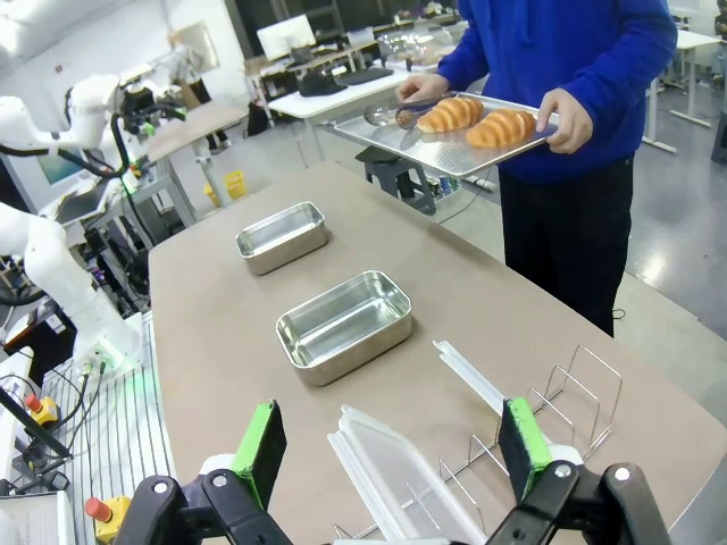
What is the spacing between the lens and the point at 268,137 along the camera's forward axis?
4803 mm

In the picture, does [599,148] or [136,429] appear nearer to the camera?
[599,148]

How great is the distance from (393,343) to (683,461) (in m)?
0.414

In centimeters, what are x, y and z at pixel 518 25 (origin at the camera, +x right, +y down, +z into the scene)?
(25.9, -43.1, 56.0)

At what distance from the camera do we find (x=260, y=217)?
3.348 ft

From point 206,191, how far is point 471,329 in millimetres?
3690

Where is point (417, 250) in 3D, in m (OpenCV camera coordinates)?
(0.097, -0.059, 0.742)

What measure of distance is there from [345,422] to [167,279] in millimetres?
744

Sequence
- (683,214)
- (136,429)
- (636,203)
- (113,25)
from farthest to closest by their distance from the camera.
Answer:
(113,25) > (636,203) > (683,214) > (136,429)

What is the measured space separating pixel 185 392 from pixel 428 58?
1.855 metres

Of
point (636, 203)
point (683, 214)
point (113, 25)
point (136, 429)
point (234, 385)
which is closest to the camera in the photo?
point (234, 385)

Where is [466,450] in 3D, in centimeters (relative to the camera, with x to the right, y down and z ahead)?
(11.6, 19.1, 43.3)

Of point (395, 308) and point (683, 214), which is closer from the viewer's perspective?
point (395, 308)

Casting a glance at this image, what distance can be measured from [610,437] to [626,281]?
5.244ft

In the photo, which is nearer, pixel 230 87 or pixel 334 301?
pixel 334 301

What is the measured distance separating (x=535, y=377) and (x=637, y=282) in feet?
5.147

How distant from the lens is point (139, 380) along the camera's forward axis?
0.870 meters

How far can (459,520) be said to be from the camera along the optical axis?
1.143 feet

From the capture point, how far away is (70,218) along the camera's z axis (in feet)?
6.670

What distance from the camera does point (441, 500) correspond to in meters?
0.371

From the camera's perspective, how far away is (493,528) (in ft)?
1.160

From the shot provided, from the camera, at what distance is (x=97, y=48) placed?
4.030 m

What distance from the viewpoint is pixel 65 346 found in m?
2.021
